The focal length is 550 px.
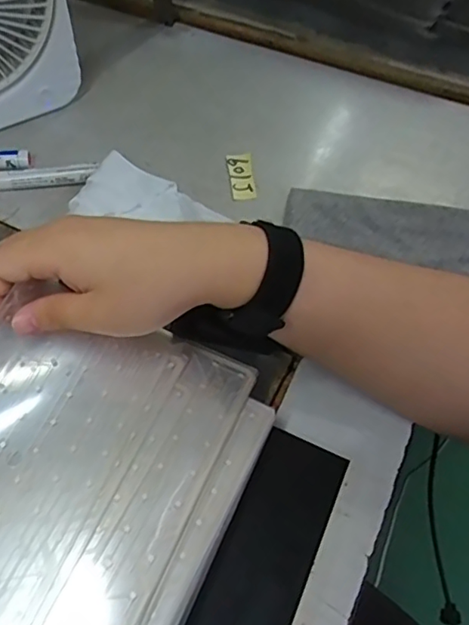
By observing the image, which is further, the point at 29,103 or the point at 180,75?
the point at 180,75

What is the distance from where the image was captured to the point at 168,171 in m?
0.487

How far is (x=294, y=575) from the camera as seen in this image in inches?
12.12

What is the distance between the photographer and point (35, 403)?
316 mm

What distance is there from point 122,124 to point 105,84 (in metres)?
0.062

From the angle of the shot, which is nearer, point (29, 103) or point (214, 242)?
point (214, 242)

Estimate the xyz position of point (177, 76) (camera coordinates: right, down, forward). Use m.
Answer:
(-0.060, -0.244, 0.563)

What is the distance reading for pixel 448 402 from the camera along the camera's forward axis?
13.38 inches

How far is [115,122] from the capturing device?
52.4cm

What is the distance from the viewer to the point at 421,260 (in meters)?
0.451

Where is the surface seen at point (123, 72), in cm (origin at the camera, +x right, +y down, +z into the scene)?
(-11.7, -25.2, 56.4)

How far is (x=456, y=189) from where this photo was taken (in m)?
0.505

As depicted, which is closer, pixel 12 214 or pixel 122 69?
pixel 12 214

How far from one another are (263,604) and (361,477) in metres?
0.094

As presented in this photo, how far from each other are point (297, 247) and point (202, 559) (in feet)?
0.570

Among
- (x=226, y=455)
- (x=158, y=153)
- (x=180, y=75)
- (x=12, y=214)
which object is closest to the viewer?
(x=226, y=455)

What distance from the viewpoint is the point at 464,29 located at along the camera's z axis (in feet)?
1.850

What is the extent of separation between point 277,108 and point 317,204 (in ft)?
0.487

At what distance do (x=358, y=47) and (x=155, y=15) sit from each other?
22.9 centimetres

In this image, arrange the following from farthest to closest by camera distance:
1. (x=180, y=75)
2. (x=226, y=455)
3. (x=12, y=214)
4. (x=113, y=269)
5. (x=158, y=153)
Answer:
(x=180, y=75) > (x=158, y=153) > (x=12, y=214) > (x=226, y=455) > (x=113, y=269)

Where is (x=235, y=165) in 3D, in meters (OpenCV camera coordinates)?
(-0.001, -0.132, 0.496)

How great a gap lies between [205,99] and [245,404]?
34.2cm

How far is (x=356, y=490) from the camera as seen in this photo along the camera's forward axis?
33.8 centimetres
